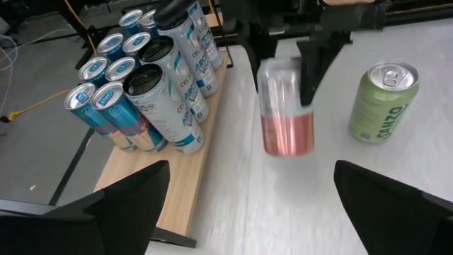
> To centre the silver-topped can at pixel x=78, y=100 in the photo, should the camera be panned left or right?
left
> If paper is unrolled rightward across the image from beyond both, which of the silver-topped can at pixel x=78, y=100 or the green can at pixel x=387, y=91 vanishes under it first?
the silver-topped can
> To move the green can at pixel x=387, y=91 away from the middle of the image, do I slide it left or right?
right
